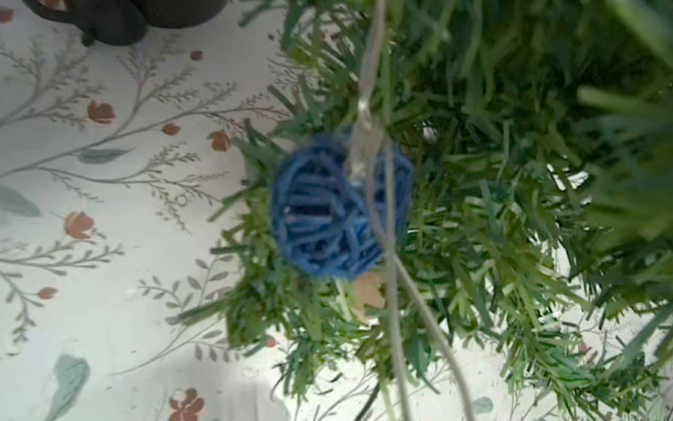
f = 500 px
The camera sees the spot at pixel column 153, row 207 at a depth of 0.265 m.
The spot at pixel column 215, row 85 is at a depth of 0.289 m.
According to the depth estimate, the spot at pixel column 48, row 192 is 0.250 m from the camera.
